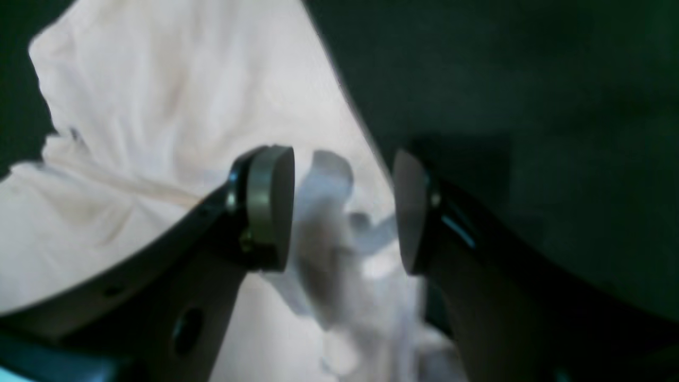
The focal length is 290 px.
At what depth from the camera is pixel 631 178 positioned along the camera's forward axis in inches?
4.60

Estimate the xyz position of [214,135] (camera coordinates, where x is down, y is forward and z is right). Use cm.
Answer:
(-3.1, 15.7, -6.9)

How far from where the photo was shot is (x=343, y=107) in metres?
0.139

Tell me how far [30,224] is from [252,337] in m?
0.192

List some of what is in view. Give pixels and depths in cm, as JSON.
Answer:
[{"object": "shirt", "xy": [158, 106], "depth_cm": 16.0}]

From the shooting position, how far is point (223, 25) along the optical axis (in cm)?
14.3

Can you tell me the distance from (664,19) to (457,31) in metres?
0.072

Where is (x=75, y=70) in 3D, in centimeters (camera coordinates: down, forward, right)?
(-7.1, 16.9, -15.6)

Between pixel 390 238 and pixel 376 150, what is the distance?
0.149 feet

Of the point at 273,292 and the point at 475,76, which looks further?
the point at 273,292

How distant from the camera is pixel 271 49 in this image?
0.140 m

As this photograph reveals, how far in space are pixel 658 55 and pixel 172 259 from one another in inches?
6.83

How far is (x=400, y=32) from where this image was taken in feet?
0.412

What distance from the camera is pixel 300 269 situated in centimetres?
16.6

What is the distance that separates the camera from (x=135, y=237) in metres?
0.188

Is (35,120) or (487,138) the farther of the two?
(35,120)

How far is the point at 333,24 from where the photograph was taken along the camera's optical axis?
131 mm
